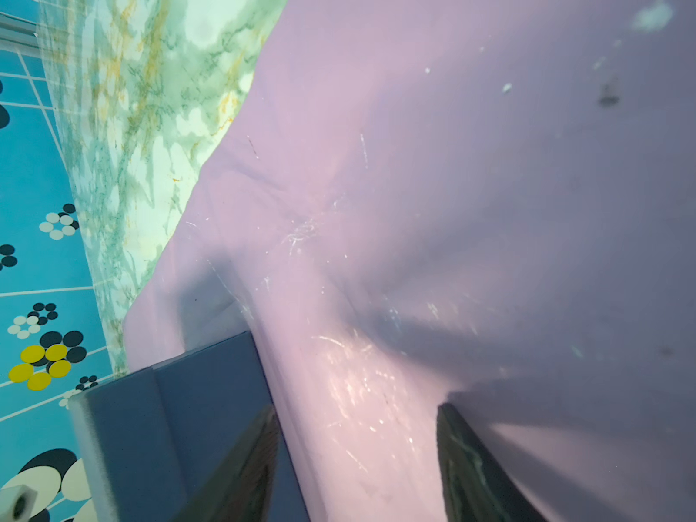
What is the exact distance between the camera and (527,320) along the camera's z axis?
3.03 inches

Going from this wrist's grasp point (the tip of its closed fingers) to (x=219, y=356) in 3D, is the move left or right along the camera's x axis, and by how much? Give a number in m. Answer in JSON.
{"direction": "left", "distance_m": 0.069}

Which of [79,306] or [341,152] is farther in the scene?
[79,306]

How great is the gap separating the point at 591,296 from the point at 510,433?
0.147 feet

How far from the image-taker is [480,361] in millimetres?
87

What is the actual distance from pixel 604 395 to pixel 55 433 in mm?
803

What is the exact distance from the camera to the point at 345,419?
13.3 centimetres

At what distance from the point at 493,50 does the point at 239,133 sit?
0.120 meters

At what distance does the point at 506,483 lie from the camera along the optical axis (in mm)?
61

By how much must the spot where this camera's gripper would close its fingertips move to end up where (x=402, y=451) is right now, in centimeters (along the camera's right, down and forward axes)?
(1.9, 2.1, 1.8)

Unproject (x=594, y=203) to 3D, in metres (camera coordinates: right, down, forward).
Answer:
(0.055, -0.012, 0.063)

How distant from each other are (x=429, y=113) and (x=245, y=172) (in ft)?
0.335

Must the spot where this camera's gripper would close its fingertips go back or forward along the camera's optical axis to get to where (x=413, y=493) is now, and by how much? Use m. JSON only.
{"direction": "forward", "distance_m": 0.019}

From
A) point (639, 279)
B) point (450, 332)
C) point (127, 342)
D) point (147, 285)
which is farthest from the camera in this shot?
point (127, 342)

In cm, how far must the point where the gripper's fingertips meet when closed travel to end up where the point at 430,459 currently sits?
3.6

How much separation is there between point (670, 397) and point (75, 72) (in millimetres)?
541

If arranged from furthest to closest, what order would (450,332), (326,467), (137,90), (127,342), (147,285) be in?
1. (127,342)
2. (147,285)
3. (137,90)
4. (326,467)
5. (450,332)

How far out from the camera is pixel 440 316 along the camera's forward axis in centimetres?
9.3

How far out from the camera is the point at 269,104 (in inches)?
5.08

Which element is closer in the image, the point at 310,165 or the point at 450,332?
the point at 450,332

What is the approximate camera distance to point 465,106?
77mm

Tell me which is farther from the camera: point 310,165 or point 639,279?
point 310,165

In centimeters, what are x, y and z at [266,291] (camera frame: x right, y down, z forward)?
(-4.2, 1.5, 15.6)

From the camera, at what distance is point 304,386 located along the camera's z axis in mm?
150

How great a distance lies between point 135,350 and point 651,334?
0.484m

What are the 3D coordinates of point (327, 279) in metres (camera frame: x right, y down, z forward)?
(-0.008, 0.007, 0.124)

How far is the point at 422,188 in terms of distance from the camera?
3.52 inches
